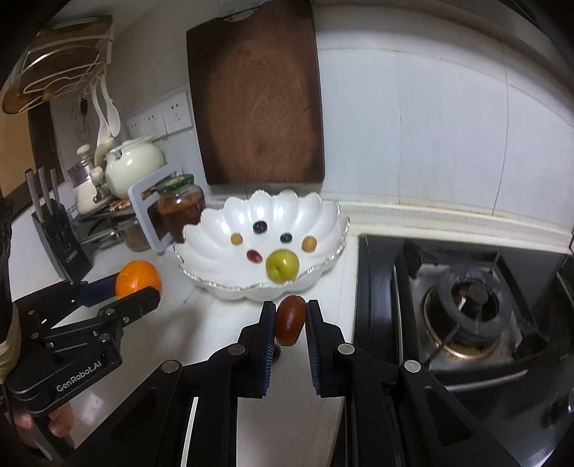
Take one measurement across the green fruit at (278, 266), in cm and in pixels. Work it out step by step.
Physical span ≈ 4.8 cm
Edge pixels: (266, 269), (299, 261)
Apparent span = sqrt((299 - 266)^2 + (269 - 261)^2) = 34 px
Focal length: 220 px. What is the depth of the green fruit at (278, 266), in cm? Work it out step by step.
Distance from the camera = focal length * physical span / apparent span = 220 * 4.8 / 34 = 31.1 cm
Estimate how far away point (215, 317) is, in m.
0.29
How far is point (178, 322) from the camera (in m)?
0.29
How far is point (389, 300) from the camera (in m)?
0.28
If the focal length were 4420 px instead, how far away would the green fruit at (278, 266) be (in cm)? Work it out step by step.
Distance from the camera = focal length * physical span / apparent span = 4420 * 4.8 / 34 = 624.0 cm
